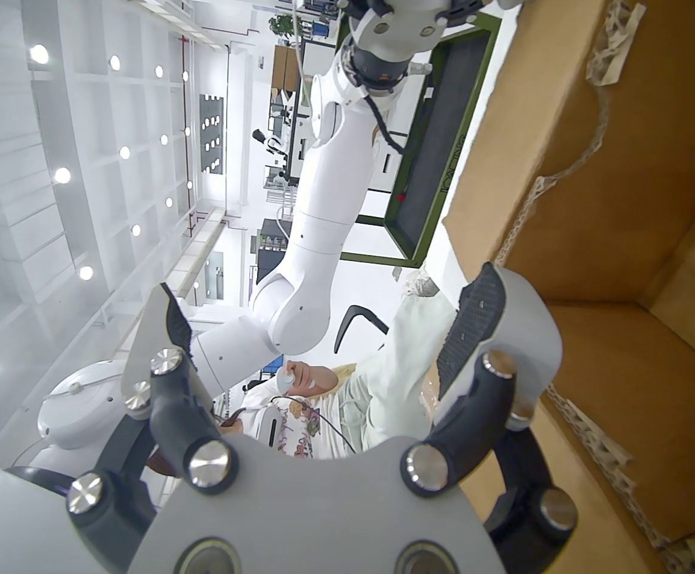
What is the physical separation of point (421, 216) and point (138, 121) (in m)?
6.171

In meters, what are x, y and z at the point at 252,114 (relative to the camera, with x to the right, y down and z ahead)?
(-1.995, -3.556, 5.553)

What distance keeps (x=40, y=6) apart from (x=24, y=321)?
4.241m

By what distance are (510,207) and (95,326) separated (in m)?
6.450

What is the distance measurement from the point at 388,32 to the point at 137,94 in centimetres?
655.2

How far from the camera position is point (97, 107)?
382.1cm

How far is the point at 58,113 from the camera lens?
11.116 feet

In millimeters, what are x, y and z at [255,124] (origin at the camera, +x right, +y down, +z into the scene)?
(-1931, -3372, 5610)

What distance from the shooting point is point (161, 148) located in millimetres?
5377

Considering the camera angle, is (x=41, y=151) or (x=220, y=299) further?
(x=220, y=299)

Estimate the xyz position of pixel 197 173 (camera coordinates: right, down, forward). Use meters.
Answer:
(-3.405, -2.540, 6.095)

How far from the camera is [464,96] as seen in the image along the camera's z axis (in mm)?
714

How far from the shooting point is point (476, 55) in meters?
0.661

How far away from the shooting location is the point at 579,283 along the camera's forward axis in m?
0.223

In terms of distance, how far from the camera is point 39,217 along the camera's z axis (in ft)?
11.844

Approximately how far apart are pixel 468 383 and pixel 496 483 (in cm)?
14.2

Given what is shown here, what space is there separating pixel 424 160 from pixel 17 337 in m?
5.680

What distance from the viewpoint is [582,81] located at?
13.7 centimetres

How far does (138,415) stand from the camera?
0.074m

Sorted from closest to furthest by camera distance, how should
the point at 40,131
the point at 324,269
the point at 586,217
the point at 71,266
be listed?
the point at 586,217 < the point at 324,269 < the point at 40,131 < the point at 71,266

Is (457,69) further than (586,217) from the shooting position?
Yes

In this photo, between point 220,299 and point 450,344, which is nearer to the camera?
point 450,344

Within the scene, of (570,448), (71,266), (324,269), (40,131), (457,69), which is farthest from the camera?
(71,266)
